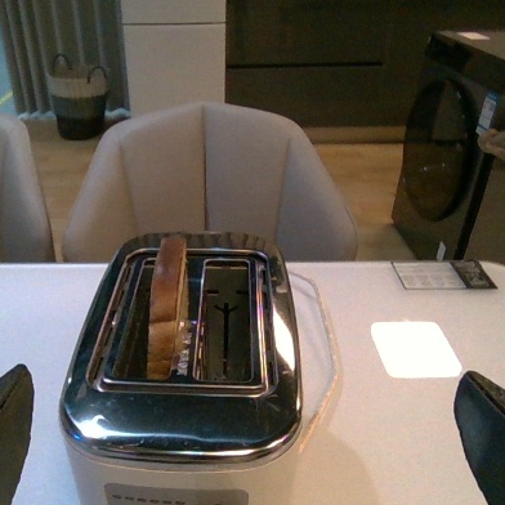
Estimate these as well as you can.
What's the lateral misalignment of the bread near (x=165, y=305) relative to the jaws?
Left by 3 centimetres.
Tell me whether the jaws would still fall short of the toaster near (x=182, y=446) once pushed 7 centimetres along their axis.
Yep.
The bread near (x=165, y=305) — depth?
35 centimetres.
To line the hand up with the toaster near (x=182, y=446), how far left or right, and how far up or down?
Left by 2 centimetres, then down by 15 centimetres.
